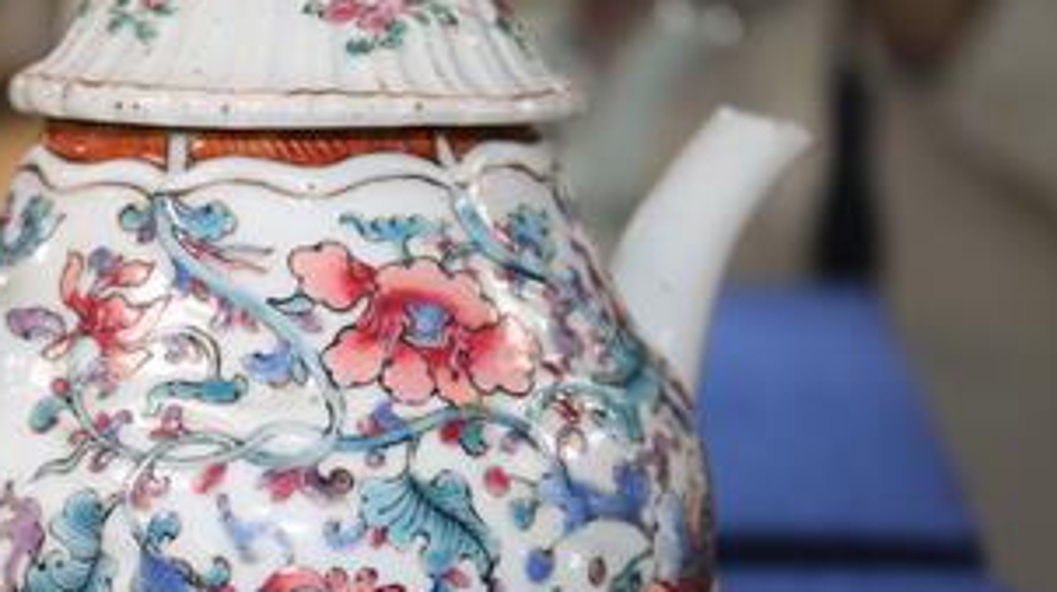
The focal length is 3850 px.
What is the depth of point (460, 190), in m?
0.61
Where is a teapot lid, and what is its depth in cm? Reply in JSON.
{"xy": [295, 26], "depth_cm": 60.6}
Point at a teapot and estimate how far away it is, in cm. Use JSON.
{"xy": [239, 443], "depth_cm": 58.5}
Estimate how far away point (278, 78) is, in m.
0.60
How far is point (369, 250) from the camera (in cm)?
60.0
